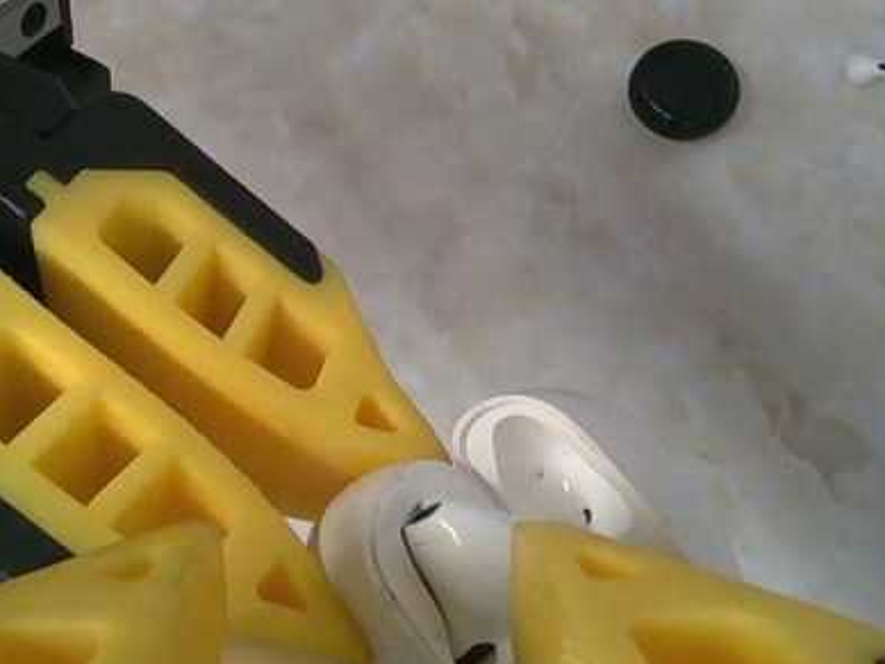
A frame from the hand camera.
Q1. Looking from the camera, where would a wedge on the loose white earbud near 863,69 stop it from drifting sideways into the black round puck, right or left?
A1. left

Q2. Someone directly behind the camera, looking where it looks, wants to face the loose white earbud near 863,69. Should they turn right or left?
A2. right

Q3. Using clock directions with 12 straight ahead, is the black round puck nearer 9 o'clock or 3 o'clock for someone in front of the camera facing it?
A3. 9 o'clock

